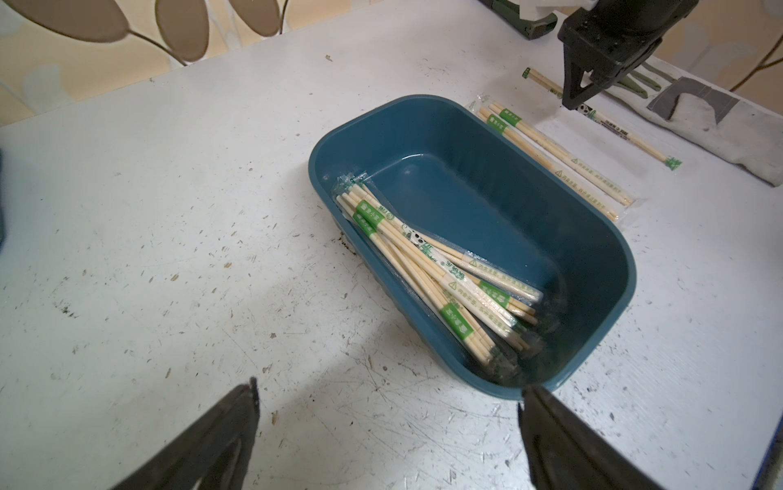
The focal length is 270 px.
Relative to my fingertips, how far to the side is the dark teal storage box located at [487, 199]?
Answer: Right 4.1 inches.
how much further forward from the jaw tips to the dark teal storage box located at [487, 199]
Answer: 8.7 inches.
